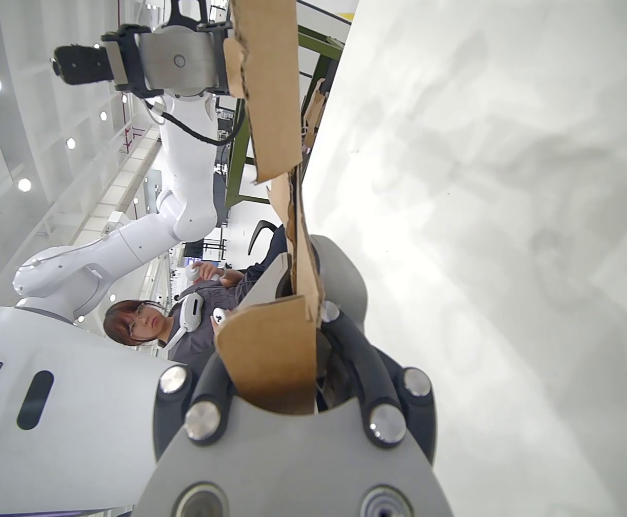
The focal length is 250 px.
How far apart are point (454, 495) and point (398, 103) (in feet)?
1.592

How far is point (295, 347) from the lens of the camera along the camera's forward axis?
0.072 meters

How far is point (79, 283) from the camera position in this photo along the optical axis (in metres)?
0.421

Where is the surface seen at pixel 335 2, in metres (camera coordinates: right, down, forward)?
(0.174, -1.979, 1.697)

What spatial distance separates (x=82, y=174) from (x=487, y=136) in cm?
704.4

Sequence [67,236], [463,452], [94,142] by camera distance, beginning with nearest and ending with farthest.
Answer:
[463,452]
[67,236]
[94,142]

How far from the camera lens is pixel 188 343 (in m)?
0.904

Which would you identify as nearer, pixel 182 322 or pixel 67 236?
pixel 182 322

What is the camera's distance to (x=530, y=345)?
0.626 feet

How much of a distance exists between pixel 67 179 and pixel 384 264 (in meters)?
6.704

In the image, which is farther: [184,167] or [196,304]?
[196,304]

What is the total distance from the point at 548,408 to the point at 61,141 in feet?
22.175

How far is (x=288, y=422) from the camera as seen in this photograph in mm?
59

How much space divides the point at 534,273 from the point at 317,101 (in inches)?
37.65

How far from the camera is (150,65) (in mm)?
165

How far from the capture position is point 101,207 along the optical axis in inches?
196.59

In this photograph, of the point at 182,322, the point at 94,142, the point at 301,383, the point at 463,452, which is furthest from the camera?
the point at 94,142

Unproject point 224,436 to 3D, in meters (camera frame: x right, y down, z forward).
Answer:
(-0.021, 0.042, 0.055)

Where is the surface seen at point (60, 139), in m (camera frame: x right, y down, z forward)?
(-4.813, -2.255, 3.982)

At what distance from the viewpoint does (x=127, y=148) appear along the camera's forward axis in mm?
5649

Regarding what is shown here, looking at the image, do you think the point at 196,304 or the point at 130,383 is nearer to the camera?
the point at 130,383

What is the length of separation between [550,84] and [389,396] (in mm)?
269

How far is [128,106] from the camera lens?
5.592 meters
